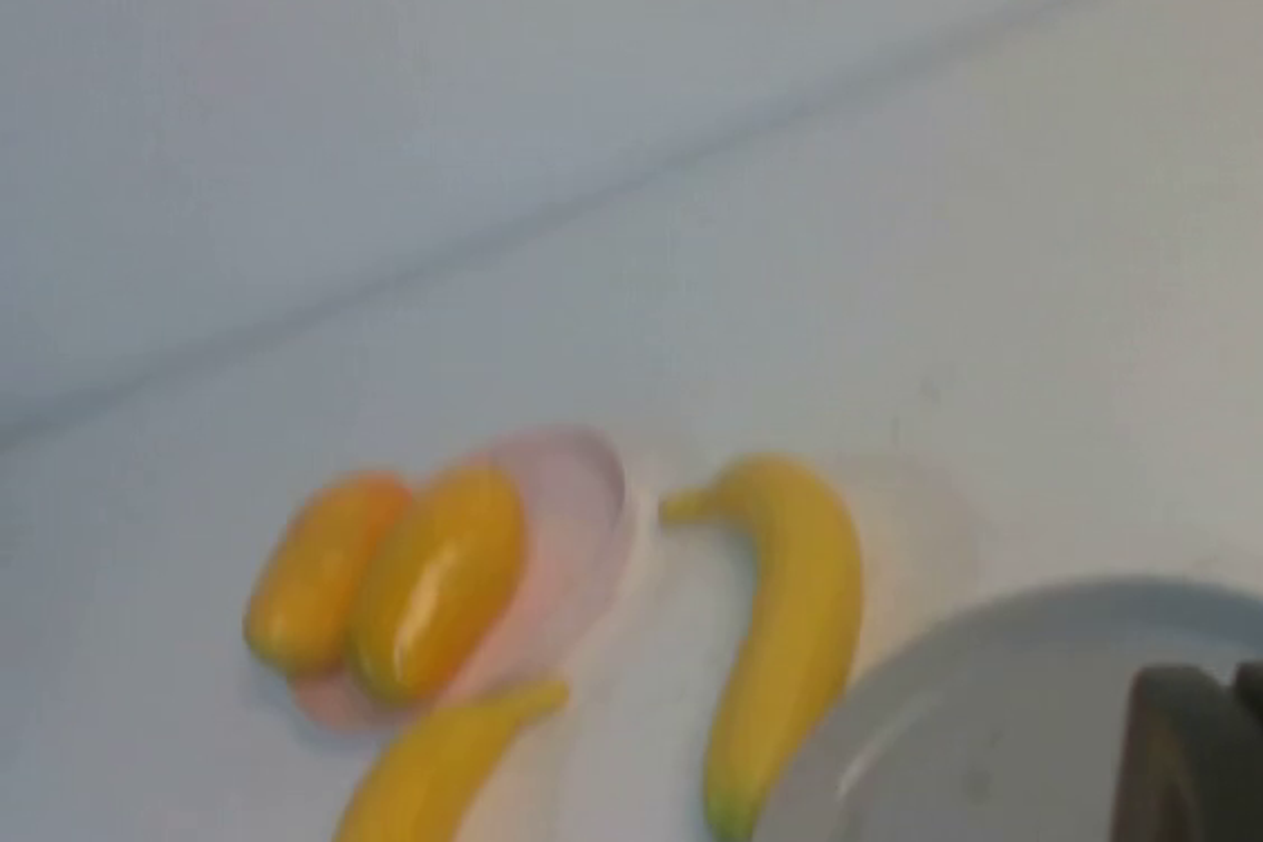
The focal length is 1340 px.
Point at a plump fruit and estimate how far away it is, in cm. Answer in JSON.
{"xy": [296, 621], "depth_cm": 54.2}
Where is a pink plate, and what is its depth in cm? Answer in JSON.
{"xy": [569, 475], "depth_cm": 59.0}
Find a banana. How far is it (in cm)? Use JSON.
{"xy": [793, 661], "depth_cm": 42.8}
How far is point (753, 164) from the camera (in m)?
0.746
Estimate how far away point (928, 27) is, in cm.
75.8
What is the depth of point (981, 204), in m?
0.612
